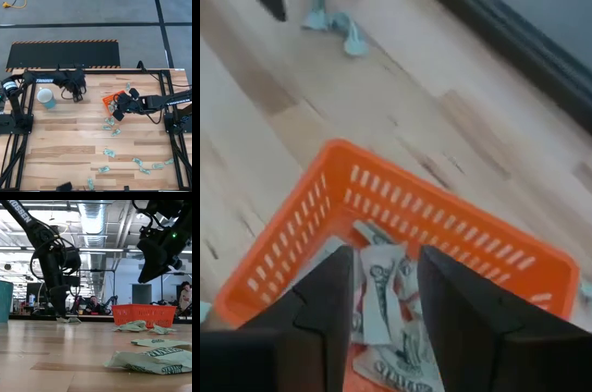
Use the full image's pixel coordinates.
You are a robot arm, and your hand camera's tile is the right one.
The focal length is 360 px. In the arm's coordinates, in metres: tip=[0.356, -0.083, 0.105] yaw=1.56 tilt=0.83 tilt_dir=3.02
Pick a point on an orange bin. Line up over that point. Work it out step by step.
Orange bin: pixel (440, 207)
Spot straight below the gripper: (347, 315)
Gap right in the image ≈ 0.046 m
Gap up in the image ≈ 0.054 m
Image right, in the arm's axes = (cos(yaw), sin(yaw)) = (cos(1.56), sin(1.56)) = (0.011, 1.000)
Image up, in the arm's axes = (-sin(yaw), cos(yaw)) = (-1.000, 0.011)
Move = gap right · image right + gap up · image up = 0.046 · (0.011, 1.000) + 0.054 · (-1.000, 0.011) = (-0.053, 0.047) m
Target = tip + move = (0.356, -0.083) + (-0.053, 0.047) = (0.303, -0.036) m
Length of the move = √((-0.053)² + 0.047²) = 0.071 m
Lined up before the move (within 0.02 m)? 0.071 ≥ 0.02, so no
